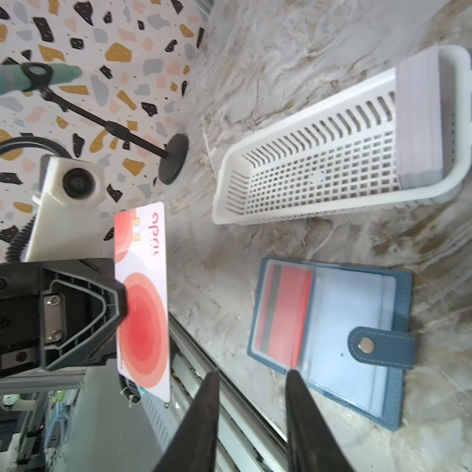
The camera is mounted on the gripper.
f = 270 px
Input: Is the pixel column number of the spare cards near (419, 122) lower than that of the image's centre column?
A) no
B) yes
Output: A) no
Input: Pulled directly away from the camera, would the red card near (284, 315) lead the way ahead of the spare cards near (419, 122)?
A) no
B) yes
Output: B) yes
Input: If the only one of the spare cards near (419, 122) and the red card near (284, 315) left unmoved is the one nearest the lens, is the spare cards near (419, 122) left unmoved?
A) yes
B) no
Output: A) yes
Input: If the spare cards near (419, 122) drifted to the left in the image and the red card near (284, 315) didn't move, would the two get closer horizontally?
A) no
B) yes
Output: B) yes
